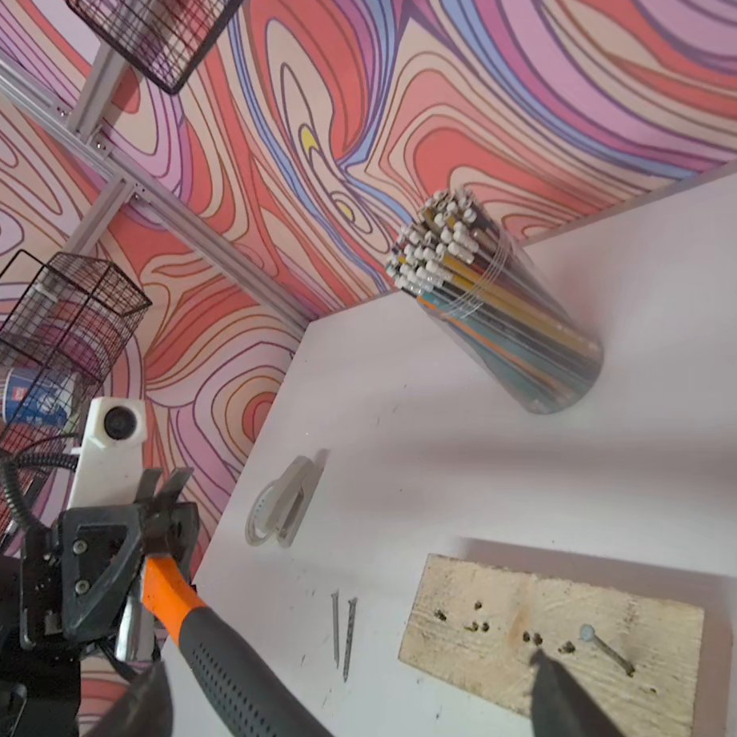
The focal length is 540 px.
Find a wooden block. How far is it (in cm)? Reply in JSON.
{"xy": [650, 630], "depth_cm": 29.3}
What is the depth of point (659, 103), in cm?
47.6
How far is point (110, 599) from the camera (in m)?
0.299
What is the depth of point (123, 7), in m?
0.518
